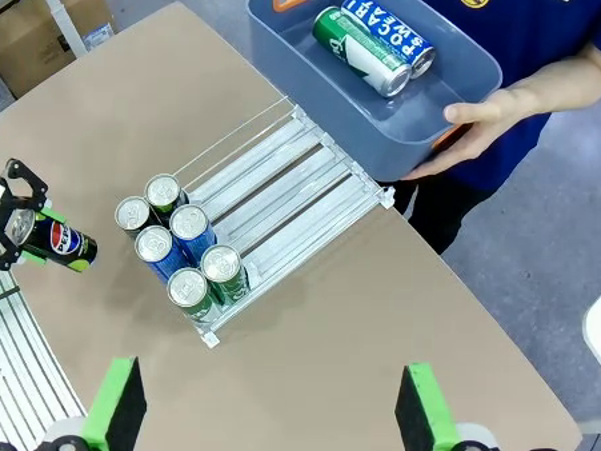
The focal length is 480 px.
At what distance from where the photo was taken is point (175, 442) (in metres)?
0.642

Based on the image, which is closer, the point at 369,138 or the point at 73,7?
the point at 369,138

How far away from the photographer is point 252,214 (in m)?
0.779

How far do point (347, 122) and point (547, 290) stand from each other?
58.86 inches

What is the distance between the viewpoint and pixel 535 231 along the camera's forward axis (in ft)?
5.788

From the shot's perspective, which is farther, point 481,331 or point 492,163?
point 492,163

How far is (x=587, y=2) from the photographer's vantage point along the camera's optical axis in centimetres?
48.9

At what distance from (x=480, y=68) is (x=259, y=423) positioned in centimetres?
56.8

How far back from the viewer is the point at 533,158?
1.893 m

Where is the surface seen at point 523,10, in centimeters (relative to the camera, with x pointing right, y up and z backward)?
(30.1, 28.7, -55.1)

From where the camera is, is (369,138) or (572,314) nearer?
(369,138)

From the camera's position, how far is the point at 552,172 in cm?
186.6

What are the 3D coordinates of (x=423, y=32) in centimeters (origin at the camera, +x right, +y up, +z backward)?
(16.3, 25.1, -58.1)

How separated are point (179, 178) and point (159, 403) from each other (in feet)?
1.250

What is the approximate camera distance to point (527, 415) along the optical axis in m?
0.654

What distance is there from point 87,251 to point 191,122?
0.361 metres

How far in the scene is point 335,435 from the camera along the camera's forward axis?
0.649 meters
